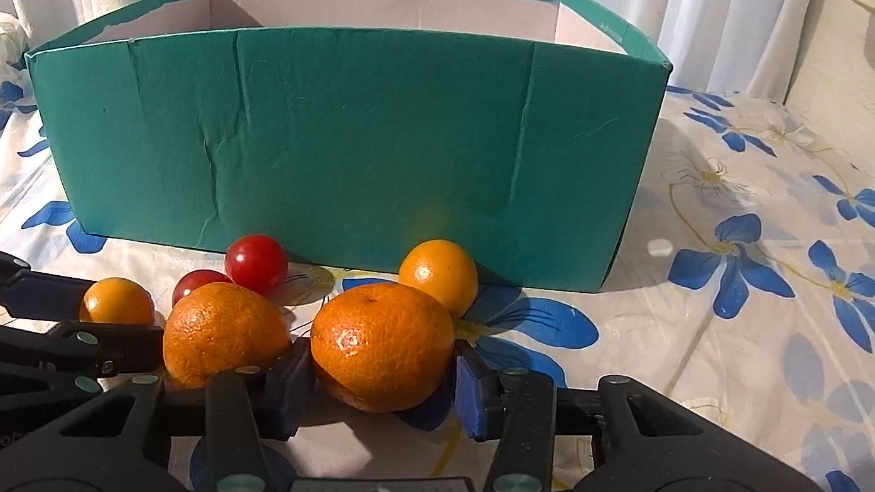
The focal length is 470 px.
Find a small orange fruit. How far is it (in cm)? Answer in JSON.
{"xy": [381, 342], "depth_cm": 12.1}
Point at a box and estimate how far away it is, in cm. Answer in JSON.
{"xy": [353, 115], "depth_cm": 15.9}
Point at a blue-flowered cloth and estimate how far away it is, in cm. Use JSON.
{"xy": [737, 296], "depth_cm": 18.9}
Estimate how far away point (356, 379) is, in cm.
12.1
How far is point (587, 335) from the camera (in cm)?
17.7
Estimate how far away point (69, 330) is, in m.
0.114
